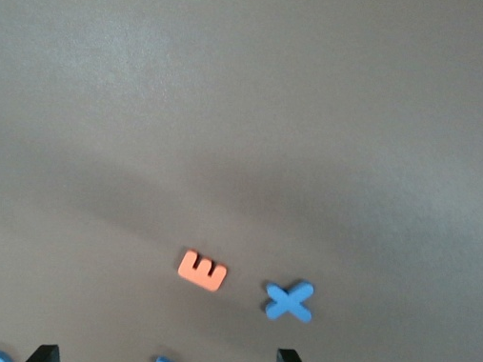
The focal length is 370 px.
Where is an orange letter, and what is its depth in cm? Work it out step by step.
Location: (191, 270)
Edges: (182, 261), (221, 280)
Apparent size = √((221 - 182)² + (280 - 261)²) = 43 px
Physical size ≈ 3.1 cm
Depth = focal length · physical size / apparent size = 370 · 3.1 / 43 = 26.7 cm
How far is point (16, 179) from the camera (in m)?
0.268
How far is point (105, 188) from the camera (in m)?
0.263
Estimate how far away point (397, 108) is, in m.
0.232
